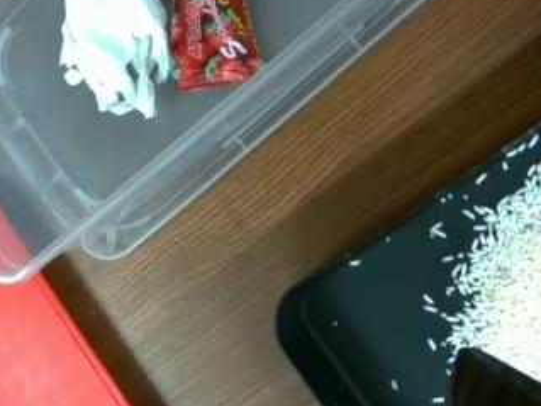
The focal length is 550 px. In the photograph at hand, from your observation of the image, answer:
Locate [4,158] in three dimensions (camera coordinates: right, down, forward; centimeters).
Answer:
(-17.5, -2.9, 34.0)

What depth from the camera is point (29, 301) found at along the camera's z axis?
34.9 centimetres

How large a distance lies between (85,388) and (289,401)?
0.129 metres

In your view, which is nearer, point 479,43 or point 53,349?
point 479,43

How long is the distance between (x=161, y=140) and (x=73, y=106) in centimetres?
6.5

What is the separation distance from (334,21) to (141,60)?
140 millimetres

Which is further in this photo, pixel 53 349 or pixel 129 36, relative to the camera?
pixel 53 349

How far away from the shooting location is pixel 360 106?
0.316 metres

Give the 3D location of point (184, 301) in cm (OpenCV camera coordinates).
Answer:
(-5.4, 6.0, 33.8)

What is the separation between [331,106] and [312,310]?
0.116m

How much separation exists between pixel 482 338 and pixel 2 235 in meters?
0.252

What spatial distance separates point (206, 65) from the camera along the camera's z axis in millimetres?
307

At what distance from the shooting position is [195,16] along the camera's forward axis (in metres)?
0.305

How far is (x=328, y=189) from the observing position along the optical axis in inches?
12.67

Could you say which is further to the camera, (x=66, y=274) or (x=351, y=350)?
(x=66, y=274)

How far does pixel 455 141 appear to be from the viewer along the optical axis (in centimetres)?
31.1

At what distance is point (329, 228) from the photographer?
0.323m

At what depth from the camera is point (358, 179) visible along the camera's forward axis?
0.319 m

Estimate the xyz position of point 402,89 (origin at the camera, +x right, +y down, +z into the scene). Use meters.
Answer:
(0.071, -0.063, 0.313)

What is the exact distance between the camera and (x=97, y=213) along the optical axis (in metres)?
0.237

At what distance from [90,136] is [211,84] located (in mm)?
88
